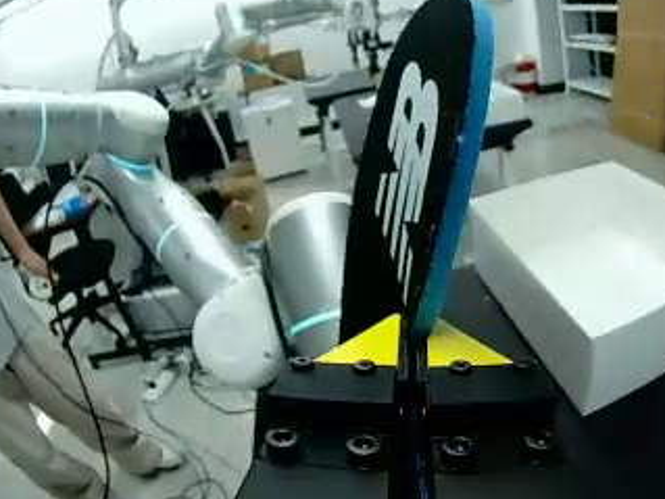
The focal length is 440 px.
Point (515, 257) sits 1.8 ft from the camera.
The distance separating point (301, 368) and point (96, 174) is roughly 2.1 ft.
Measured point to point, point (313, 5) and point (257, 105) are 8.1 ft apart.
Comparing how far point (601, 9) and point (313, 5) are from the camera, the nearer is point (313, 5).
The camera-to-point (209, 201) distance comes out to 8.2 ft.
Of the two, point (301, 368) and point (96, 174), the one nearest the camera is point (301, 368).
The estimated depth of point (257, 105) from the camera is 12.3 ft.
